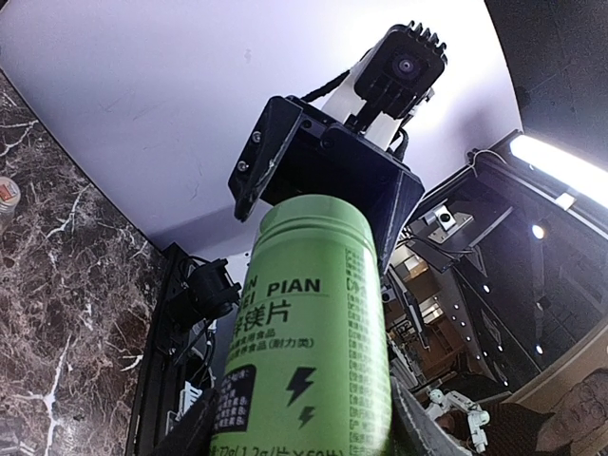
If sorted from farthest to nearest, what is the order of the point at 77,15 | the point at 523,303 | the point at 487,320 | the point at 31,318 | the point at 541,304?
the point at 487,320, the point at 523,303, the point at 541,304, the point at 77,15, the point at 31,318

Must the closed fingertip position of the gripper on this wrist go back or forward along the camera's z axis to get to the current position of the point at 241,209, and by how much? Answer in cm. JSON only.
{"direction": "forward", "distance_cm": 5.1}

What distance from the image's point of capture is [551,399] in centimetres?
150.5

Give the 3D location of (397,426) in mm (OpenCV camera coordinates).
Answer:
(27, 52, 73)

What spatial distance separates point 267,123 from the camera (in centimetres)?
16.5

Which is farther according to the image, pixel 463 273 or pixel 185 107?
pixel 463 273

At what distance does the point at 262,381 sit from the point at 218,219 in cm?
68.4

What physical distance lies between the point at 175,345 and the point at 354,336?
513 mm

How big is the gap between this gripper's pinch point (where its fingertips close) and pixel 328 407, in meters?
0.04

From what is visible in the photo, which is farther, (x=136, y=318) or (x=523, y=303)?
(x=523, y=303)

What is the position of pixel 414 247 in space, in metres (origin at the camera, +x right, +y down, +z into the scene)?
(0.306, 0.047, 0.805)

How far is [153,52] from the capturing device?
528 millimetres

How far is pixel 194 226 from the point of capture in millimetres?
725

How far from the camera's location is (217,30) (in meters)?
0.53

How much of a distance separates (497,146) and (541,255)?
3.56m

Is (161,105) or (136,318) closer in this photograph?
(136,318)

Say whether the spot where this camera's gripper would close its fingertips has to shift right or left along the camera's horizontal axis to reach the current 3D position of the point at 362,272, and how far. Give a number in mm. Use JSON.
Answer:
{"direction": "right", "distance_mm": 18}

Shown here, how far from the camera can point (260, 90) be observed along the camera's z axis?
1.990 feet

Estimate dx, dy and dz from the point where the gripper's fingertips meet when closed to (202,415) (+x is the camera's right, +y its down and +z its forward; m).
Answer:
(-0.027, -0.006, -0.019)

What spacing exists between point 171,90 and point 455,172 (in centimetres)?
69.1

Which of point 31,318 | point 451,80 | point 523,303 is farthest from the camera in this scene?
point 523,303

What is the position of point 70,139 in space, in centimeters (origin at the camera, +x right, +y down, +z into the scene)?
(-48.3, -19.4, 56.6)

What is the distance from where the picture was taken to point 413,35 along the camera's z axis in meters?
0.14

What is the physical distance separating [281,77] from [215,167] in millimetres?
233

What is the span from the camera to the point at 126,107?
0.57m

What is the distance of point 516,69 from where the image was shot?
2061 mm

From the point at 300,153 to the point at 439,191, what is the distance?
0.66 m
